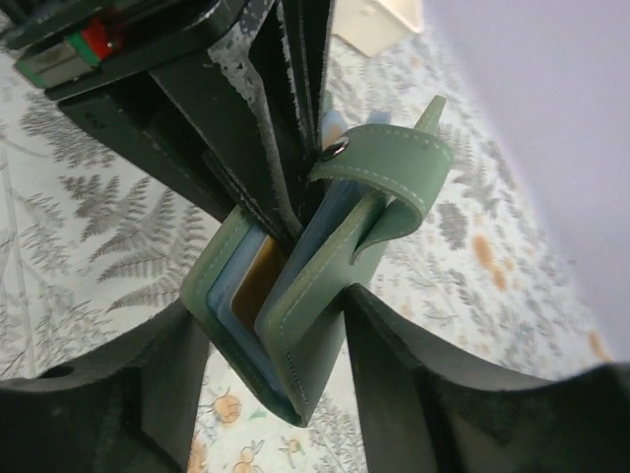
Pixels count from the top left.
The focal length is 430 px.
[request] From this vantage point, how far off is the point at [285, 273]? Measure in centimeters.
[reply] 12.0
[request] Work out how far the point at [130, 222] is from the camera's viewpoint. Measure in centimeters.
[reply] 25.6
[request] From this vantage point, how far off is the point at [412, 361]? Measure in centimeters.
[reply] 8.3
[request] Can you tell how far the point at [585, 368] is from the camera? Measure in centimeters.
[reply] 62.4
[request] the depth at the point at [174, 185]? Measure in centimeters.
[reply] 12.2
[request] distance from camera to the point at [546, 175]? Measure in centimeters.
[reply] 65.1
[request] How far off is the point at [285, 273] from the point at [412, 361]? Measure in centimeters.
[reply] 4.8
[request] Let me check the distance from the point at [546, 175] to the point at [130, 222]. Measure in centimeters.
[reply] 60.6
